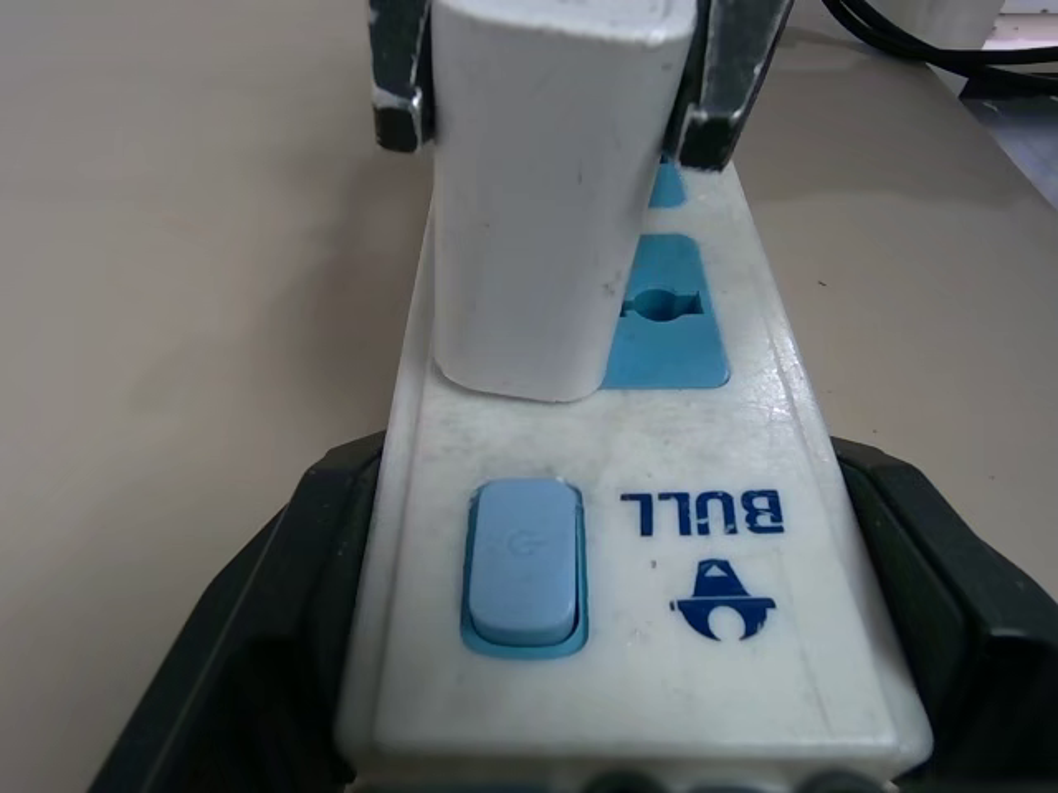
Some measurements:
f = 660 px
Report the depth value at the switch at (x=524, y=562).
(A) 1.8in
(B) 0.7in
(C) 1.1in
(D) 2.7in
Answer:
(D)
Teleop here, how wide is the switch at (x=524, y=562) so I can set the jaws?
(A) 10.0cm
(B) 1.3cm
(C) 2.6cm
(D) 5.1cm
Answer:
(B)
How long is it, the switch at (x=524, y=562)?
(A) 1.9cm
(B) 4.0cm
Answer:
(A)
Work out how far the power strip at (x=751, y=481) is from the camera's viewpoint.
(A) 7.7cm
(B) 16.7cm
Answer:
(A)
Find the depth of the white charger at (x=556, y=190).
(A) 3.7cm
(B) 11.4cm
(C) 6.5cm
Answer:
(C)
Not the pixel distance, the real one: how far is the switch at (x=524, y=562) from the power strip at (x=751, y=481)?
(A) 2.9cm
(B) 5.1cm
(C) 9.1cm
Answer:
(A)
